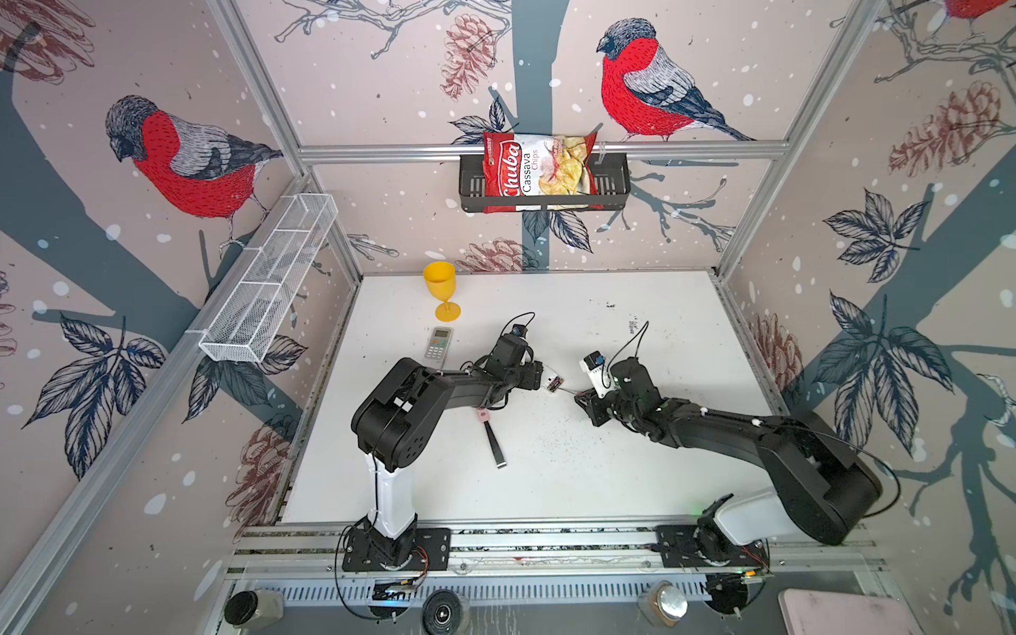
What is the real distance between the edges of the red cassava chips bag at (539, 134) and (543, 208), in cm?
16.3
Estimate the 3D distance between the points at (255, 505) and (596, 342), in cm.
87.0
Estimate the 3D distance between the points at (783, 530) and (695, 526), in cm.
27.8
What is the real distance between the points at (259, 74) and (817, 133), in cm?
123.6
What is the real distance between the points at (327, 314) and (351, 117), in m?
0.566
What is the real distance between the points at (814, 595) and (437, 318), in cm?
99.8
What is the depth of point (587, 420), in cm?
92.0
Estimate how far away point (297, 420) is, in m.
0.969
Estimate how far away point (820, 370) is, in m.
0.872
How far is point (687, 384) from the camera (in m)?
0.981
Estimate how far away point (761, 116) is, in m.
0.902
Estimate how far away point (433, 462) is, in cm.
86.0
